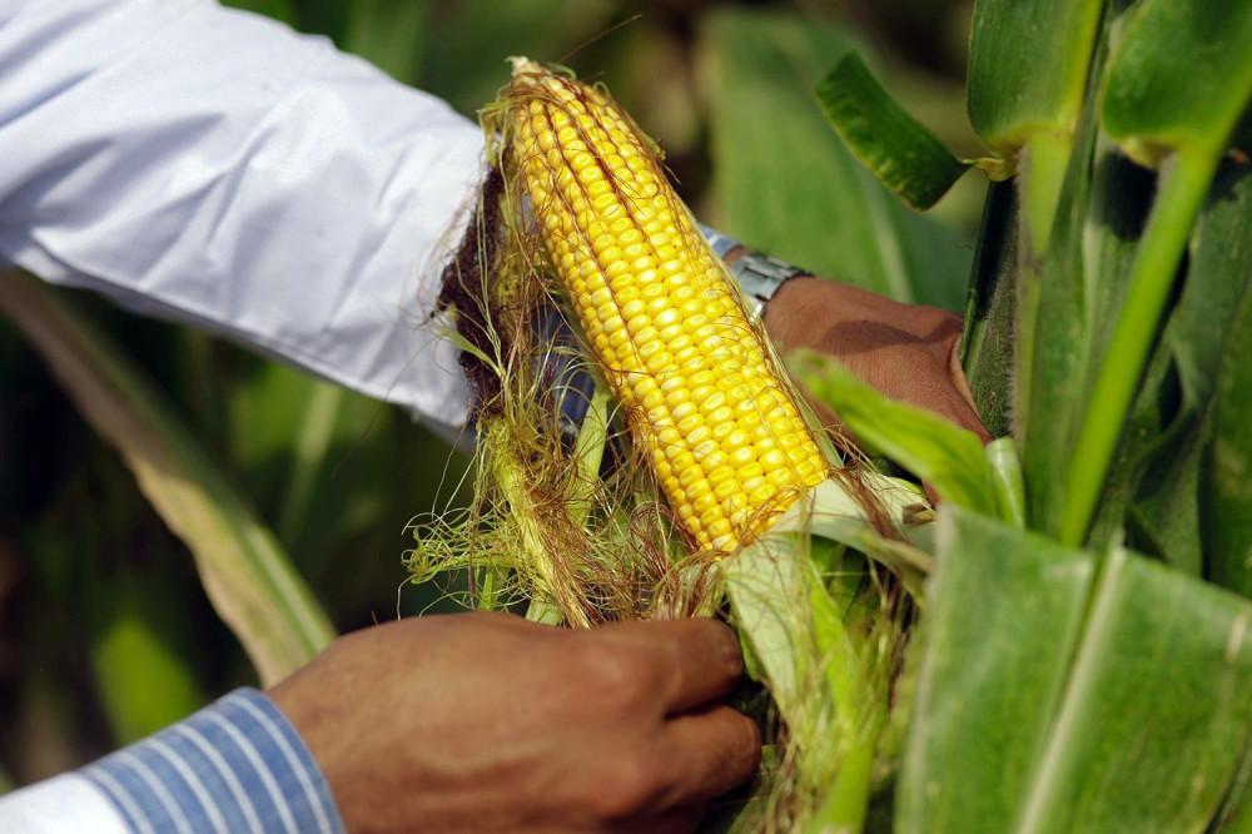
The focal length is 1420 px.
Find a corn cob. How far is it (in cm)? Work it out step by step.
Location: (659, 311)
Endpoints: (523, 59), (768, 521)
Apparent span = √((768 - 523)² + (521 - 59)²) = 523 px
Real span ≈ 17.0 cm
Depth = focal length × real span / apparent span = 1420 × 17.0 / 523 = 46.2 cm
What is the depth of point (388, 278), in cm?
60.2
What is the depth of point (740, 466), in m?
0.442
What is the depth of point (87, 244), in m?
0.581
